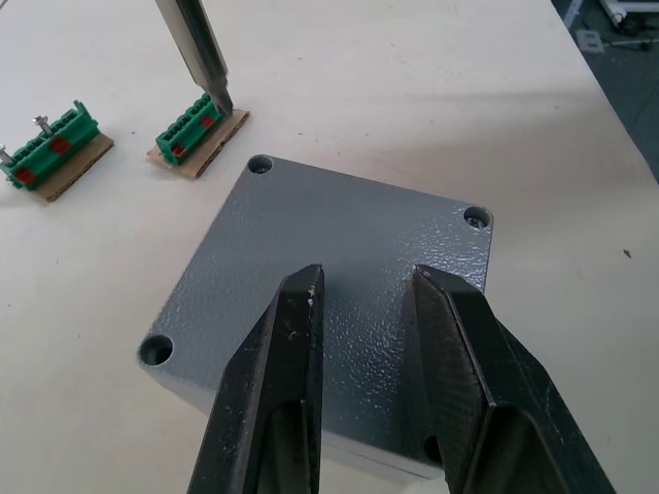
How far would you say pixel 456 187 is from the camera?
0.612ft

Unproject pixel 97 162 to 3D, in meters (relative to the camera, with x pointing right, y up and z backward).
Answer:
(-0.112, 0.041, -0.195)

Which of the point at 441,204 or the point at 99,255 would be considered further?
the point at 99,255

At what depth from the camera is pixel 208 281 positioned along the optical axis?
10.8 centimetres

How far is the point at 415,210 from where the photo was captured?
121 mm

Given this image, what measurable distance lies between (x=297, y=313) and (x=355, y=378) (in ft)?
0.097

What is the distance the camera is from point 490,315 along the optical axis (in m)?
0.072

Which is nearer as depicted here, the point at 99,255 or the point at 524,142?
the point at 99,255

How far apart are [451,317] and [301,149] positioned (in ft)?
0.480

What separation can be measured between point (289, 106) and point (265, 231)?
0.404 feet

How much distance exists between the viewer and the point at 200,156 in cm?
19.3

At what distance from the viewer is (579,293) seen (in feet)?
0.514

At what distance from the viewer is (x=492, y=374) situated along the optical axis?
62 millimetres

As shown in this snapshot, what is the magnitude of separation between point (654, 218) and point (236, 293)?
0.609ft

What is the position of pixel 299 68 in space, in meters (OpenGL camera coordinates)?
(-0.017, 0.103, -0.234)

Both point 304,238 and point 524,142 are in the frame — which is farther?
point 524,142

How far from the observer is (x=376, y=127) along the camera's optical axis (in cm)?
20.8

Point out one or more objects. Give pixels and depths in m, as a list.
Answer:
- green terminal block [193, 124]: 0.188 m
- grey lid [340, 289]: 0.106 m
